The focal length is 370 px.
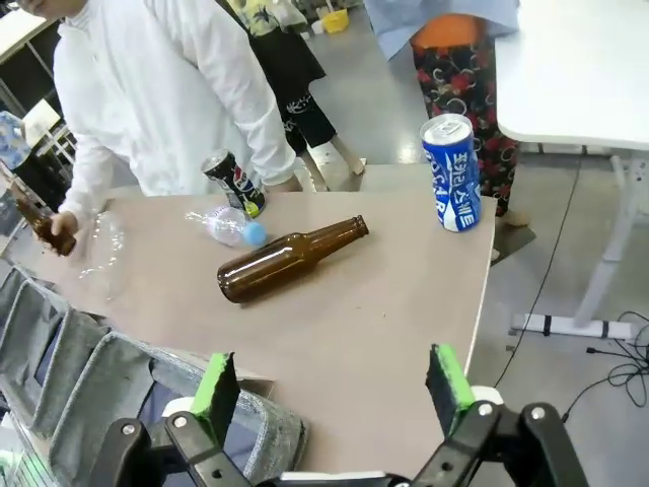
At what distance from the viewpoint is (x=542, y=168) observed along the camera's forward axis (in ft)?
4.849

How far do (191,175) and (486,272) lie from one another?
0.668m

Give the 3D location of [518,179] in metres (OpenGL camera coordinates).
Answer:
(0.894, 0.334, -1.501)

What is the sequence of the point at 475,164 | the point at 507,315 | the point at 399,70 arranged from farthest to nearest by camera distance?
the point at 399,70 > the point at 507,315 > the point at 475,164

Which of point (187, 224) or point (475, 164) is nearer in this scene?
point (475, 164)

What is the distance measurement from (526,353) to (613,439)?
1.443ft

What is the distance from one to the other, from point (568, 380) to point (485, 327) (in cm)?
36.0

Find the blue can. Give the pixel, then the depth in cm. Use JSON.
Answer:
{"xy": [453, 172], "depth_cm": 34.2}

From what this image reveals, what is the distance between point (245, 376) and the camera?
0.385 m

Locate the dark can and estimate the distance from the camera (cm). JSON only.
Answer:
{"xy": [234, 183], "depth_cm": 52.8}

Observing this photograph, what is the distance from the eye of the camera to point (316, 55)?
3.437 m

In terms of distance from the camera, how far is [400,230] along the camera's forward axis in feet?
1.444

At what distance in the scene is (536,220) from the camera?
1.341m

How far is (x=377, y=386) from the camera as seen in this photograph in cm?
33.4

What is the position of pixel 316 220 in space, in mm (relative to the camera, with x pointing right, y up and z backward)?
(-11, 43, -507)

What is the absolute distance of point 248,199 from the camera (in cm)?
55.4

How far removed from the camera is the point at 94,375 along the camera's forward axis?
0.388m

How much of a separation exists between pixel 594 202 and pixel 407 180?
0.918 metres
